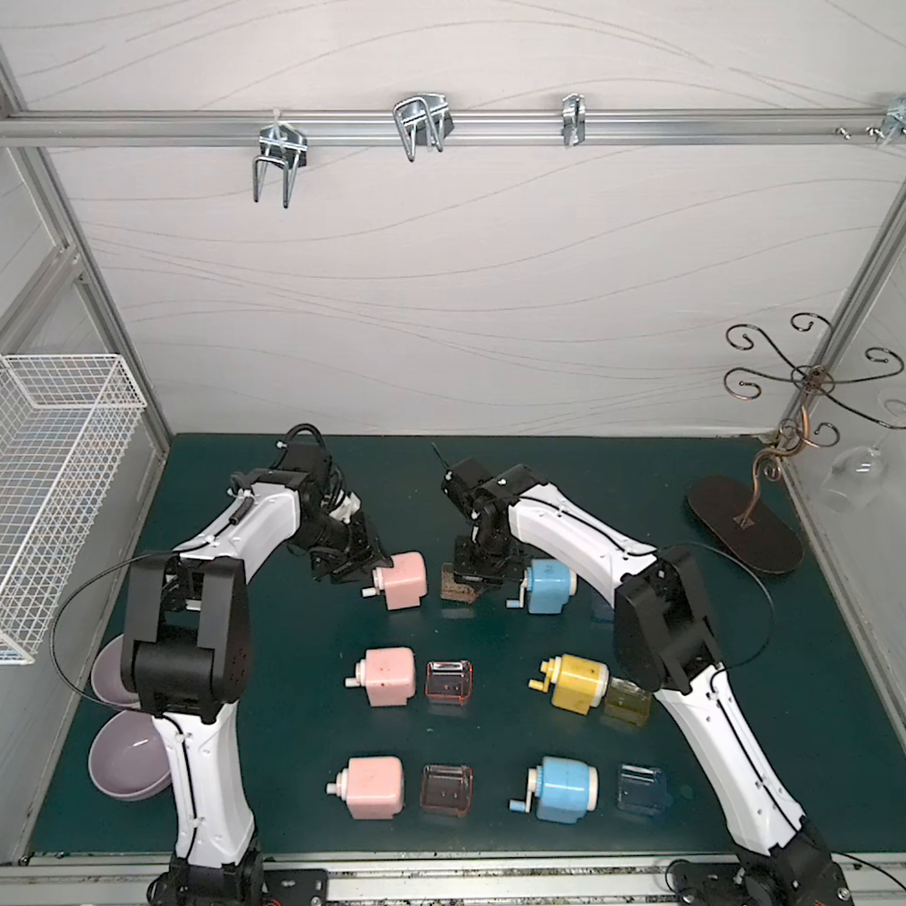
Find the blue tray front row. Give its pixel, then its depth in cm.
(640, 789), 83.8 cm
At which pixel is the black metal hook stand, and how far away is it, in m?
(758, 533), 1.077 m
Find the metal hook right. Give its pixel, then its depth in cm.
(898, 119), 78.0 cm
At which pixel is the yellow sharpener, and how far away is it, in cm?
(578, 685), 85.2 cm
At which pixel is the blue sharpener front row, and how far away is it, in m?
(561, 789), 0.759 m
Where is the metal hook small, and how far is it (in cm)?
(574, 128), 79.6 cm
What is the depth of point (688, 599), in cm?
64.8
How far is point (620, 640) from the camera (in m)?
0.655
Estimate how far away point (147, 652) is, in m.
0.546
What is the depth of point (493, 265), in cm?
100.3
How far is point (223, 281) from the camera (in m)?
1.014
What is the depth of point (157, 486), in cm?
118.0
